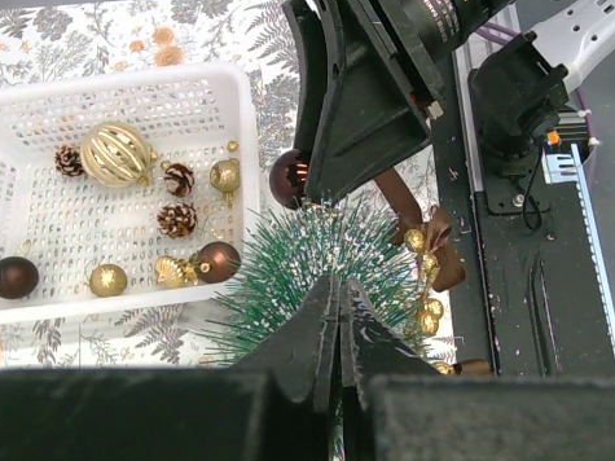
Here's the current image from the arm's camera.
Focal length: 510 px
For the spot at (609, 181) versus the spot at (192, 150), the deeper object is the spot at (192, 150).
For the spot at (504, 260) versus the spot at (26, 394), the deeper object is the spot at (504, 260).
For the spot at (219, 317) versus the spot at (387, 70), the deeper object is the spot at (219, 317).
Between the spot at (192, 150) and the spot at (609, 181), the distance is 507 mm.
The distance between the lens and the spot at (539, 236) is 548 mm.
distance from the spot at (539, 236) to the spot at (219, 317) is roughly 369 mm
